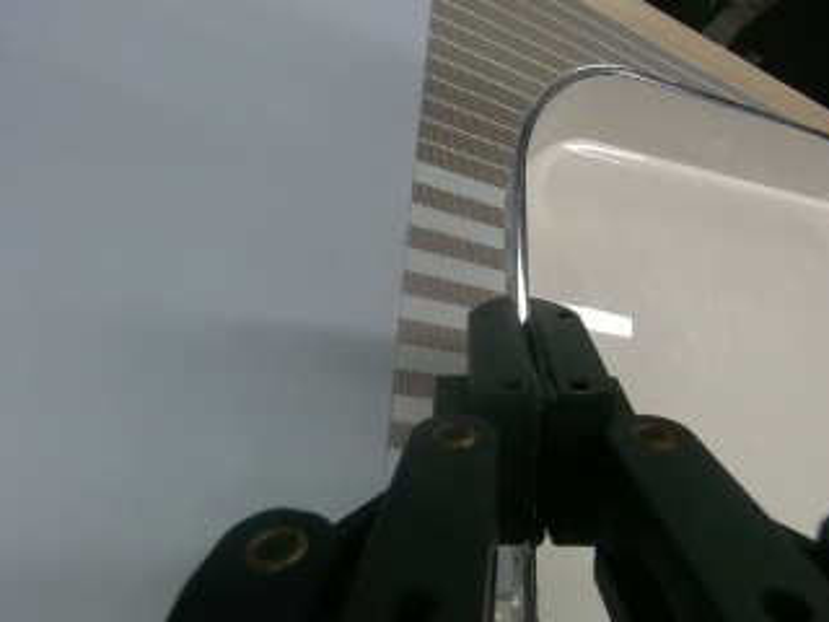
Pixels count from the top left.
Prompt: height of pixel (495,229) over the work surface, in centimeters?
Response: 0.0 centimeters

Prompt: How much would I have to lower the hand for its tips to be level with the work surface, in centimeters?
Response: 13.5 centimeters

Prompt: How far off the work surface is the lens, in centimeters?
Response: 22.9 centimeters

